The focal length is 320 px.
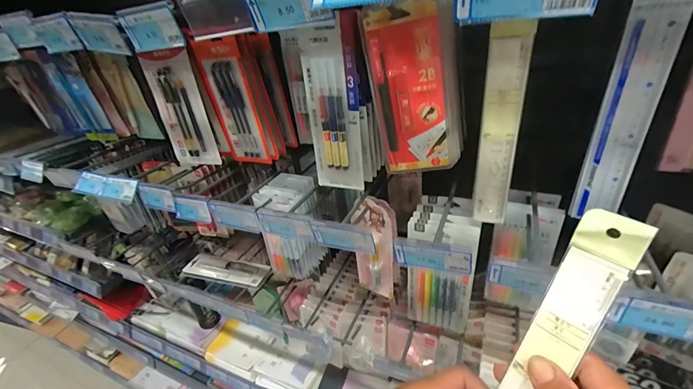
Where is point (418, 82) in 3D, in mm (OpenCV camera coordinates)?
(75, -117, 338)

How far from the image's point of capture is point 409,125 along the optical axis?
0.36 m

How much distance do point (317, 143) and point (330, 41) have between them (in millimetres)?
125

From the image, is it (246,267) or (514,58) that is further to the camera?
(246,267)

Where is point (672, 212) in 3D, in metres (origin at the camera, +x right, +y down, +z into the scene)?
(0.451, 0.024, 0.448)

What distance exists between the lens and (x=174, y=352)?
40.73 inches

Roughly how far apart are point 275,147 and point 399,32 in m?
0.29

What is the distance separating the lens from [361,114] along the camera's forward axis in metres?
0.40

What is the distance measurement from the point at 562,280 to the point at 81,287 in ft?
4.43

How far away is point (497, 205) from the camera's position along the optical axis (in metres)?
0.40

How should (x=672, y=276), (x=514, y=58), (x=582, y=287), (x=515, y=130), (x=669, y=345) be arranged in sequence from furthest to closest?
(x=669, y=345), (x=672, y=276), (x=515, y=130), (x=514, y=58), (x=582, y=287)

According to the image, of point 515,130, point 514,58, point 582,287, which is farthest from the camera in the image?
point 515,130

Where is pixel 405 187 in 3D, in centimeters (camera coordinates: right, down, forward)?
(12.2, -1.4, 67.0)

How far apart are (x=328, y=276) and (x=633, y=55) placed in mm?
618

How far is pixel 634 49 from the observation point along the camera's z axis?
0.29 m

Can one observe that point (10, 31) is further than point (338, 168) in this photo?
Yes

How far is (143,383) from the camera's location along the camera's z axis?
1398mm

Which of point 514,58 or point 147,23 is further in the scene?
point 147,23

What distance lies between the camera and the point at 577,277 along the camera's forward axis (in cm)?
23.2

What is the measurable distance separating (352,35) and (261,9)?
96mm

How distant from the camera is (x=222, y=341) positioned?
1.00 meters

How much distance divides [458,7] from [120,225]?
0.94m

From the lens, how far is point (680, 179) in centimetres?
46.3
